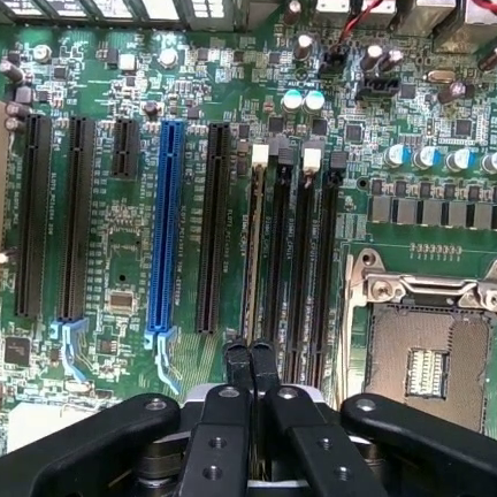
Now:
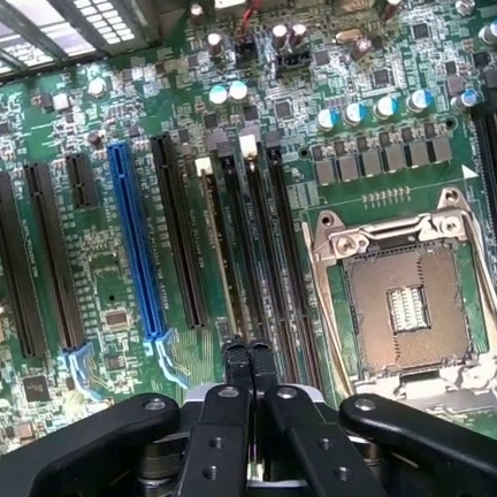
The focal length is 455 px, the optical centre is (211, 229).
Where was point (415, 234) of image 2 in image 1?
[456, 298]
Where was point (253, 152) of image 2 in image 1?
[315, 168]
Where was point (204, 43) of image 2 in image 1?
[291, 43]
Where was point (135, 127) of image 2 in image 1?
[196, 109]
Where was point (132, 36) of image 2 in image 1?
[222, 14]
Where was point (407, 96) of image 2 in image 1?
[485, 154]
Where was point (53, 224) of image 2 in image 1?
[84, 186]
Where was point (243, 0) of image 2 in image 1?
[347, 9]
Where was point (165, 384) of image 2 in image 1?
[152, 383]
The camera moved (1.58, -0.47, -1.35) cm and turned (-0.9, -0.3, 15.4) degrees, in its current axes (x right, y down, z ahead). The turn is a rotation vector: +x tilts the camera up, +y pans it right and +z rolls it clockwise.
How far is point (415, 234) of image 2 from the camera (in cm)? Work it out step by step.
Same point in image 1: (456, 298)
Lens distortion: small
With the camera's turn undone = (456, 298) rotated by (0.9, 0.3, -15.4) degrees = (467, 223)
Disparity in x = 467 - 415 = 52 px
Pixels from centre = 467 - 211 = 256 px
Depth = (focal length · move right - pixels from centre · move ahead) / disparity = (455 · 1.58 - 256 · (-1.35)) / 52 = (718.9 - (-345.6)) / 52 = 1064.5 / 52 = 20.5 cm
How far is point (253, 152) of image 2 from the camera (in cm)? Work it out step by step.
Same point in image 1: (315, 168)
Lens distortion: small
With the camera's turn undone = (315, 168) rotated by (0.9, 0.3, -15.4) degrees = (297, 135)
Disparity in x = 297 - 253 = 44 px
Pixels from centre = 297 - 211 = 86 px
Depth = (focal length · move right - pixels from centre · move ahead) / disparity = (455 · 1.58 - 86 · (-1.35)) / 44 = (718.9 - (-116.1)) / 44 = 835 / 44 = 19.0 cm
